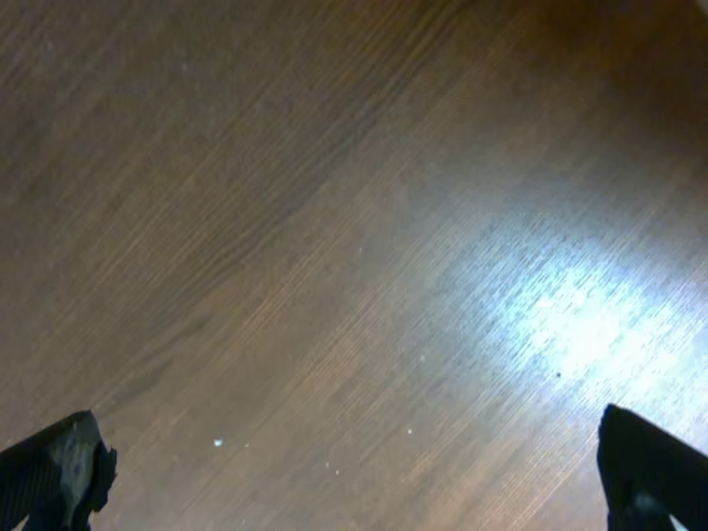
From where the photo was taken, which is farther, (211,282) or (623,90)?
(623,90)

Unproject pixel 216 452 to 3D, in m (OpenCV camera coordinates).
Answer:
(-0.094, 0.127, 0.321)

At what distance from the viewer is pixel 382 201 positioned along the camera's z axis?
31.3cm

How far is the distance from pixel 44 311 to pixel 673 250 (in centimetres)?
43.0

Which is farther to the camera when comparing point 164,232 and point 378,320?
point 378,320

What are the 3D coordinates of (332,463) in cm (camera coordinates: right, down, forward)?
(-1.5, 14.0, 33.6)

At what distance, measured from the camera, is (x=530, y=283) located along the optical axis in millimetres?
339

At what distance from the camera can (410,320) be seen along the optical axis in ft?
1.079

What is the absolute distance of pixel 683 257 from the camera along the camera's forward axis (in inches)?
14.01

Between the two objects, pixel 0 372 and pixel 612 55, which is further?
pixel 612 55

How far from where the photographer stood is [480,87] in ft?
1.022

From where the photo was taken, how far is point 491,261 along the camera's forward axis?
0.332 meters

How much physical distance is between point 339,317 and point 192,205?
11.9 centimetres

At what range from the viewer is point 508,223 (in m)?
0.329

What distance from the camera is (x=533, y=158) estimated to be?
0.325 metres

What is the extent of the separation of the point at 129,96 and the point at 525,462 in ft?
1.214

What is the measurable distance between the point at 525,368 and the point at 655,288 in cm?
11.2

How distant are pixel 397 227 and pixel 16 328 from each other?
0.816ft

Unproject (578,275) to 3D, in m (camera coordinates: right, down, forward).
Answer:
(0.158, 0.007, 0.344)

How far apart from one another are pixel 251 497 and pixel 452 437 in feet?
0.486

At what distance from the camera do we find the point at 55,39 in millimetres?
266
